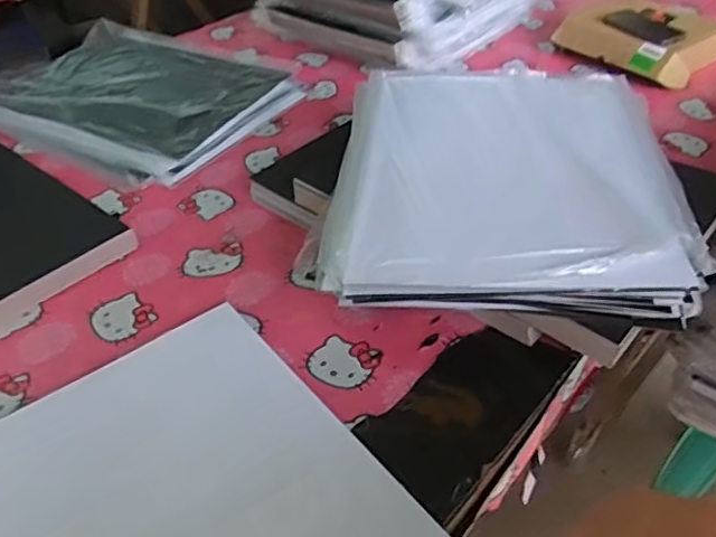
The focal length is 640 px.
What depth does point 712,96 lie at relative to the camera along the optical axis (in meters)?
1.340

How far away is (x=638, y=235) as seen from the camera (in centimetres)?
74.2

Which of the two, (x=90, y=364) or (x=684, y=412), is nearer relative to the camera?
(x=90, y=364)

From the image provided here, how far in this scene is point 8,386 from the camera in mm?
790

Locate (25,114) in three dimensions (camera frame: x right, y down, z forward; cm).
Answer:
(-62.6, -29.0, 125.0)

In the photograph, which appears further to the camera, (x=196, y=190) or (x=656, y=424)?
(x=656, y=424)

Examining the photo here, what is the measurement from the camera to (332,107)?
4.402 feet

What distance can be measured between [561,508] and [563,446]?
0.178 m

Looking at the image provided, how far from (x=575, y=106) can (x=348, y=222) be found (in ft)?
1.412

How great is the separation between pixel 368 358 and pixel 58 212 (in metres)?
1.046

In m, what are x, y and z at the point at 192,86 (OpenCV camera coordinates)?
(-0.356, -0.393, 1.408)

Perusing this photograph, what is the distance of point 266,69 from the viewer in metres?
1.442

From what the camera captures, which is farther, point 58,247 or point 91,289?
point 58,247

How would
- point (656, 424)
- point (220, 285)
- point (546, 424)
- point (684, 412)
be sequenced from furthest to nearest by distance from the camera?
point (656, 424), point (684, 412), point (220, 285), point (546, 424)

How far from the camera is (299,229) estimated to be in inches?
39.25

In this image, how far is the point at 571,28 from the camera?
140.0 cm

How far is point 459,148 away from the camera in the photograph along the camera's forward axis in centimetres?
92.3

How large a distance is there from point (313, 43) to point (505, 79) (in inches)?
24.19

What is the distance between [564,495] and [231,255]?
1207 mm

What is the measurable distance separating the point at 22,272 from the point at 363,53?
3.047ft

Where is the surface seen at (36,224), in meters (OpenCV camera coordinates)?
(-0.739, -0.102, 1.524)

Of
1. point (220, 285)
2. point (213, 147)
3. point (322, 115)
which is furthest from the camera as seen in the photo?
point (322, 115)

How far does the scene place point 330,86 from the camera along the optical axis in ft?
4.494
